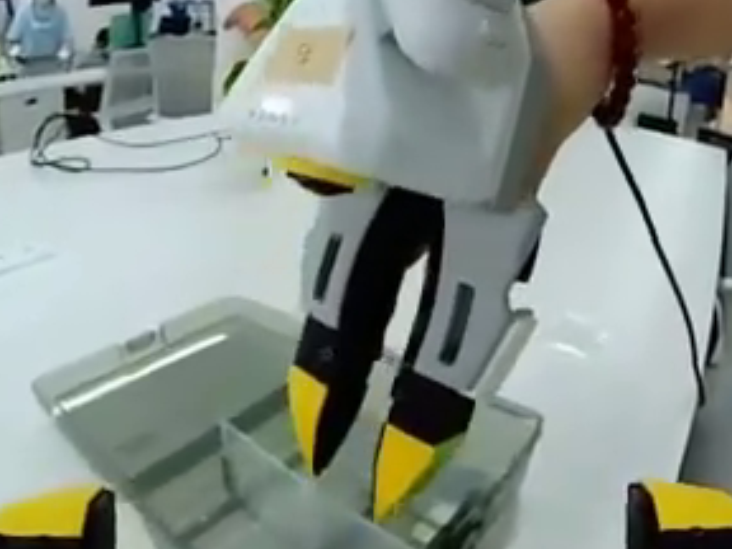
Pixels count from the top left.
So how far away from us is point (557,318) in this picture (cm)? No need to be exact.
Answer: 43
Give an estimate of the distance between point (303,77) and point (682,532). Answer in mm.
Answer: 125
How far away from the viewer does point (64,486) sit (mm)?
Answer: 235
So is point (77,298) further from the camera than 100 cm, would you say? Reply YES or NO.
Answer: NO.
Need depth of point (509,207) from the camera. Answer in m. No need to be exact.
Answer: 0.15
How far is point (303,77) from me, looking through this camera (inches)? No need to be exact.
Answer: 5
